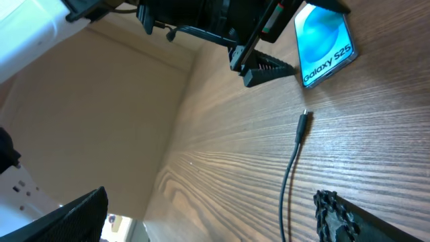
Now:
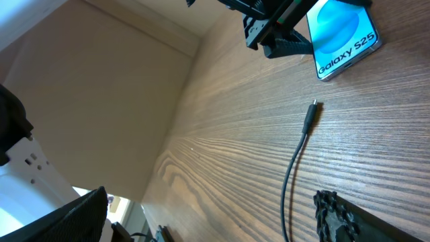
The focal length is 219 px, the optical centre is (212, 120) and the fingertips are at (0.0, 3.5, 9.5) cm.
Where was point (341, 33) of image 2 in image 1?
[323, 43]
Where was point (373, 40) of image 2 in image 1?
[350, 52]
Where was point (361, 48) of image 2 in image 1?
[339, 59]
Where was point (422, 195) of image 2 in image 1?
[411, 199]
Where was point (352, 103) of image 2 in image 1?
[340, 112]
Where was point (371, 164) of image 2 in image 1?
[362, 170]
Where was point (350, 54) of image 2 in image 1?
[330, 64]
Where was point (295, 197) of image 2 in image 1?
[293, 207]
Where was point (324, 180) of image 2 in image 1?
[319, 188]
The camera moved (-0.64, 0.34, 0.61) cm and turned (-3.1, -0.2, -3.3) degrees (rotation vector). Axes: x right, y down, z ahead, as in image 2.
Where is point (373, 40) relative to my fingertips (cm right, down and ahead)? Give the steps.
In image 1: (350, 52)
Lens distortion: small, but the point shifts too little to triangulate reliably
Estimated depth ≈ 20.6 cm
Right of the camera ≈ 15.4 cm
Down from the camera ≈ -7.6 cm
From the fingertips = (right, down, depth) - fingertips = (15.4, -7.6, 20.6) - (0.0, 3.5, 9.5) = (15.4, -11.1, 11.1) cm
Between the fingers? no
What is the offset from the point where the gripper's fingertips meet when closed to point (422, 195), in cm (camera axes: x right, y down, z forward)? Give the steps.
In image 1: (411, 199)
Lens distortion: small
With the camera's turn undone = (411, 199) rotated by (3.1, 0.2, 3.3) degrees = (404, 197)
Disparity in x = 404 - 422 = -18 px
Pixels from centre = 404 - 212 = 192 px
Depth = (focal length * move right - pixels from centre * move ahead) / disparity = (219 * (-0.64) - 192 * 0.61) / (-18) = (-140.16 - 117.12) / (-18) = -257.28 / (-18) = 14.3 cm
Right of the camera = (x - centre x) * depth / focal length = (422 - 212) * 14.3 / 219 = 13.7 cm
Down from the camera = (y - centre y) * depth / focal length = (195 - 120) * 14.3 / 219 = 4.9 cm
From the fingertips = (right, down, depth) - fingertips = (13.7, 4.9, 14.3) - (0.0, 3.5, 9.5) = (13.7, 1.4, 4.8) cm
Between the fingers? no
